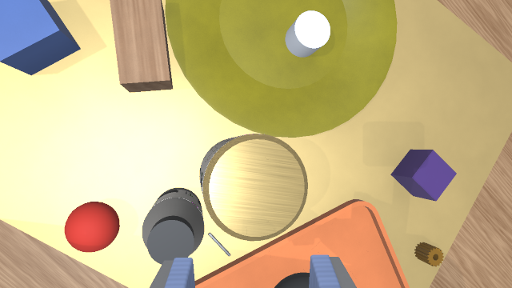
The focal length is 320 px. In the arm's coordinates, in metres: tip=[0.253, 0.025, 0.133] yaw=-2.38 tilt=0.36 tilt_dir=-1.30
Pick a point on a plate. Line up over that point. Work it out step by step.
Plate: pixel (268, 74)
Spot straight below the gripper: (230, 231)
Error right in the picture ≈ 0.054 m
Error up in the picture ≈ 0.129 m
Picture right, in the arm's axes = (cos(yaw), sin(yaw)) = (cos(-2.38), sin(-2.38)) = (-0.724, -0.690)
Picture up, in the arm's axes = (-sin(yaw), cos(yaw)) = (0.690, -0.724)
Move = error right × picture right + error up × picture up = 0.054 × (-0.724, -0.690) + 0.129 × (0.690, -0.724) = (0.050, -0.131) m
Target = tip + move = (0.253, 0.025) + (0.050, -0.131) = (0.303, -0.106) m
Distance to move = √(0.050² + (-0.131)²) = 0.140 m
Lined up before moving (within 0.02 m)? 0.140 ≥ 0.02, so no
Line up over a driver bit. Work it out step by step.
Driver bit: pixel (219, 244)
Spot straight below the gripper: (230, 231)
Error right in the picture ≈ 0.001 m
Error up in the picture ≈ -0.041 m
Picture right, in the arm's axes = (cos(yaw), sin(yaw)) = (cos(-2.38), sin(-2.38)) = (-0.724, -0.690)
Picture up, in the arm's axes = (-sin(yaw), cos(yaw)) = (0.690, -0.724)
Move = error right × picture right + error up × picture up = 0.001 × (-0.724, -0.690) + (-0.041) × (0.690, -0.724) = (-0.029, 0.029) m
Target = tip + move = (0.253, 0.025) + (-0.029, 0.029) = (0.224, 0.054) m
Distance to move = √((-0.029)² + 0.029²) = 0.041 m
Lined up before moving (within 0.02 m)? 0.041 ≥ 0.02, so no
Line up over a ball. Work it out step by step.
Ball: pixel (92, 226)
Spot straight below the gripper: (230, 231)
Error right in the picture ≈ -0.104 m
Error up in the picture ≈ -0.007 m
Picture right, in the arm's axes = (cos(yaw), sin(yaw)) = (cos(-2.38), sin(-2.38)) = (-0.724, -0.690)
Picture up, in the arm's axes = (-sin(yaw), cos(yaw)) = (0.690, -0.724)
Move = error right × picture right + error up × picture up = -0.104 × (-0.724, -0.690) + (-0.007) × (0.690, -0.724) = (0.070, 0.077) m
Target = tip + move = (0.253, 0.025) + (0.070, 0.077) = (0.323, 0.102) m
Distance to move = √(0.070² + 0.077²) = 0.104 m
Lined up before moving (within 0.02 m)? 0.104 ≥ 0.02, so no
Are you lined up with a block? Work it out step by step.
Block: pixel (141, 45)
Spot straight below the gripper: (230, 231)
Error right in the picture ≈ -0.064 m
Error up in the picture ≈ 0.141 m
Picture right, in the arm's axes = (cos(yaw), sin(yaw)) = (cos(-2.38), sin(-2.38)) = (-0.724, -0.690)
Picture up, in the arm's axes = (-sin(yaw), cos(yaw)) = (0.690, -0.724)
Move = error right × picture right + error up × picture up = -0.064 × (-0.724, -0.690) + 0.141 × (0.690, -0.724) = (0.144, -0.058) m
Target = tip + move = (0.253, 0.025) + (0.144, -0.058) = (0.397, -0.033) m
Distance to move = √(0.144² + (-0.058)²) = 0.155 m
Lined up (within 0.02 m)? 0.155 ≥ 0.02, so no
